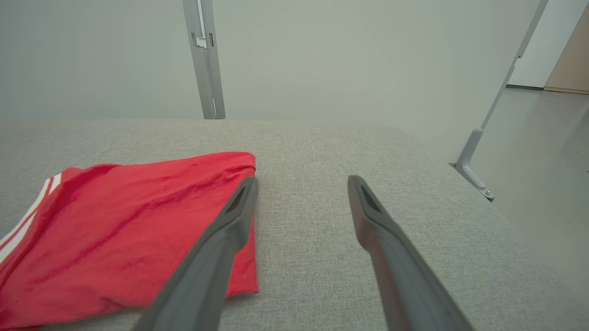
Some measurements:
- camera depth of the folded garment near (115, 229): 0.189 m
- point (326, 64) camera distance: 0.701 m
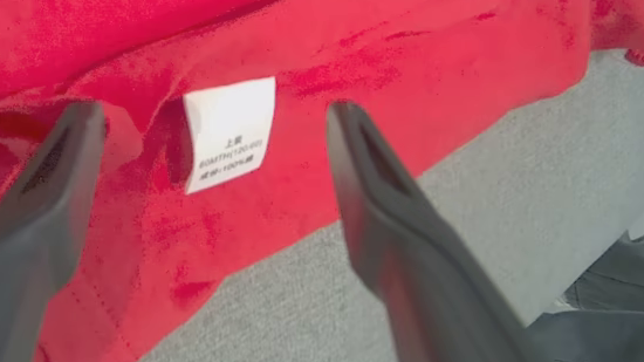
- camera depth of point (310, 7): 0.165 m
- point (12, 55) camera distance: 0.124 m
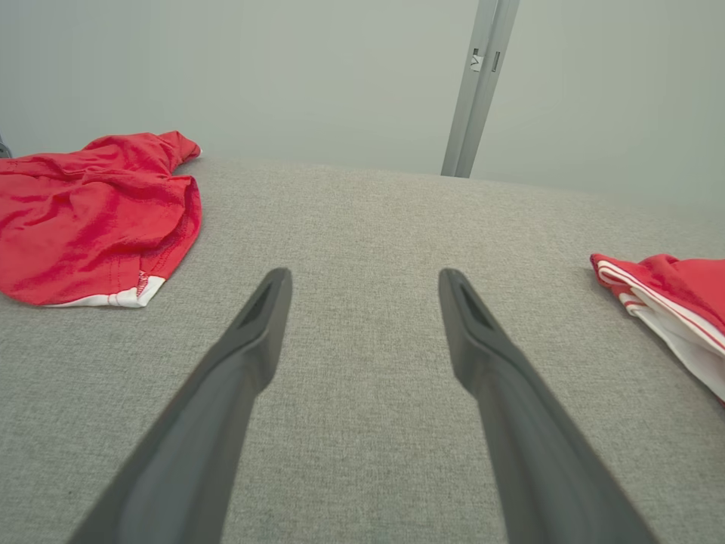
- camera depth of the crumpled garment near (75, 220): 0.273 m
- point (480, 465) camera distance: 0.187 m
